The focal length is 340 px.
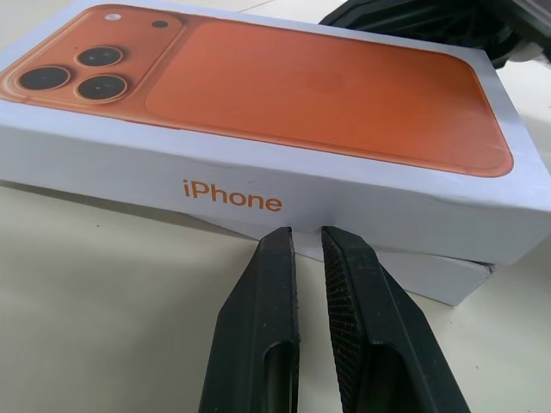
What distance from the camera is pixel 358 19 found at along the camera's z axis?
137 millimetres

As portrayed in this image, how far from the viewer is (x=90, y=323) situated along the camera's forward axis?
9.2cm

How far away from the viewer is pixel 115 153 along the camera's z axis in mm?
91

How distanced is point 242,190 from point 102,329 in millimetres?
54

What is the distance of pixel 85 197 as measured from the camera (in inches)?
4.81

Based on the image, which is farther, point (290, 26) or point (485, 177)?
point (290, 26)

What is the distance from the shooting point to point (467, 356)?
104mm

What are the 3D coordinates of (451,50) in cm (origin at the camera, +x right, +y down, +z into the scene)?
(7.0, -6.3, 13.4)

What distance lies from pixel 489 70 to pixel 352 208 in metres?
0.09

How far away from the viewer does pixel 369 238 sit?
9.7 cm

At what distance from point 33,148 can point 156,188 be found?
0.118ft

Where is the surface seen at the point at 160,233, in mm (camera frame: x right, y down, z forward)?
(-40, 9, 118)

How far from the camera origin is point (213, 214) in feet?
0.34

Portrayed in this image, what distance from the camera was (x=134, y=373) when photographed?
0.09 metres

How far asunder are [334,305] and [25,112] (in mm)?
97

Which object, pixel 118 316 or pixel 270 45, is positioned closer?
pixel 118 316

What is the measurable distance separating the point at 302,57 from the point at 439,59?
0.176ft

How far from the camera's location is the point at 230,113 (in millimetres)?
98

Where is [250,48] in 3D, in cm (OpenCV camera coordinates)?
(-0.9, -5.9, 12.5)

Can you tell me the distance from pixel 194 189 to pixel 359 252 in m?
0.05

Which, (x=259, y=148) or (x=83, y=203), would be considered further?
(x=83, y=203)
